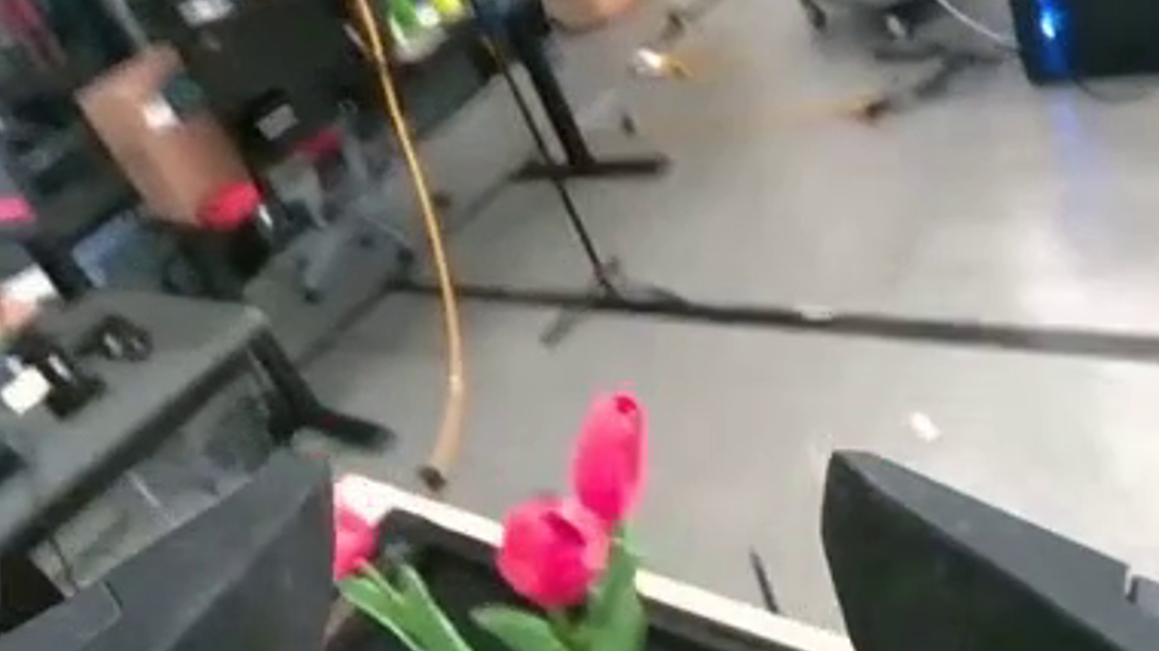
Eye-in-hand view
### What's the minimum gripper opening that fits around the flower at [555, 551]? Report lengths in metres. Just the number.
0.034

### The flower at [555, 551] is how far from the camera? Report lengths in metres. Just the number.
0.317

